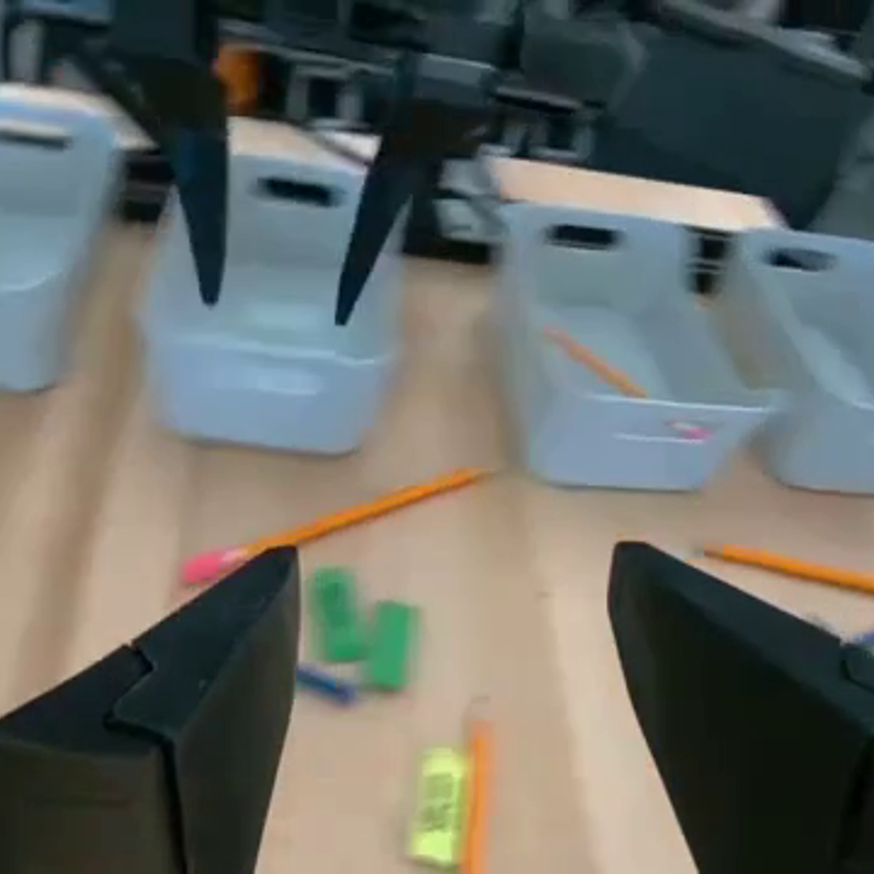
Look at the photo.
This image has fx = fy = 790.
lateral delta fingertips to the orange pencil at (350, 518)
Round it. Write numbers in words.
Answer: left one inch
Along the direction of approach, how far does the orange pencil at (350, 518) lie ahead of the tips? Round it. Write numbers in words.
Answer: eleven inches
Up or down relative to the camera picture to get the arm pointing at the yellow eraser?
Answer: down
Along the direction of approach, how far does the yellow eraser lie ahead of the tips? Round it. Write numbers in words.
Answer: seven inches
